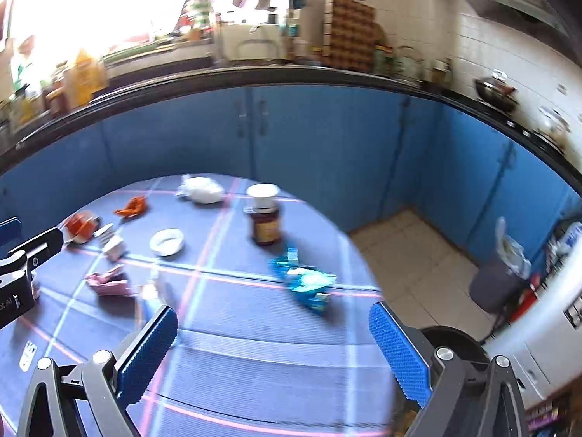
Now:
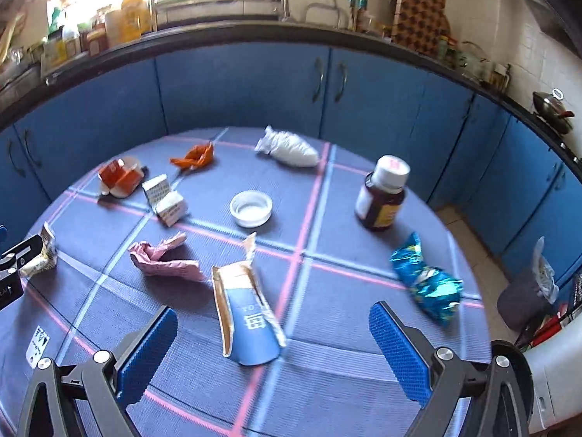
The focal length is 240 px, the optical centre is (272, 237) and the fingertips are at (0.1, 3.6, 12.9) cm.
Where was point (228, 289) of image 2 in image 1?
[146, 299]
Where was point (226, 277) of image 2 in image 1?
[145, 292]
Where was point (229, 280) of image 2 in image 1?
[148, 294]
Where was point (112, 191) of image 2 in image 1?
[75, 238]
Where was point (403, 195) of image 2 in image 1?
[278, 213]
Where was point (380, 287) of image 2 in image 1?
[263, 289]
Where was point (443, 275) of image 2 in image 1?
[313, 272]
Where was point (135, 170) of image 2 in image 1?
[90, 221]
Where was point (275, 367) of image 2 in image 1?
[177, 350]
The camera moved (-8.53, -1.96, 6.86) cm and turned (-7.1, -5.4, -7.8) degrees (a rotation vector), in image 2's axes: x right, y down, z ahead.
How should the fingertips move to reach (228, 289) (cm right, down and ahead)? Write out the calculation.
Same point in image 1: (146, 299)
Lens distortion: too large to triangulate
Depth ~ 16.3 cm
Right of the camera ~ -3.1 cm
Down from the camera ~ 3.7 cm
Offset = (right, down, depth) - fingertips = (-3.1, 3.7, 16.3) - (0.1, 3.6, 12.9) = (-3.2, 0.1, 3.4) cm
Between the fingers? no
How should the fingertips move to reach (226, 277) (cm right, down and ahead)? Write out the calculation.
Same point in image 1: (145, 292)
Lens distortion: too large to triangulate
Depth ~ 16.8 cm
Right of the camera = (x - centre x) * depth / focal length = (226 - 272) * 16.8 / 240 = -3.2 cm
Down from the camera = (y - centre y) * depth / focal length = (277 - 237) * 16.8 / 240 = 2.8 cm
Offset = (right, down, depth) - fingertips = (-3.2, 2.8, 16.8) - (0.1, 3.6, 12.9) = (-3.3, -0.8, 3.9) cm
Between the fingers? no
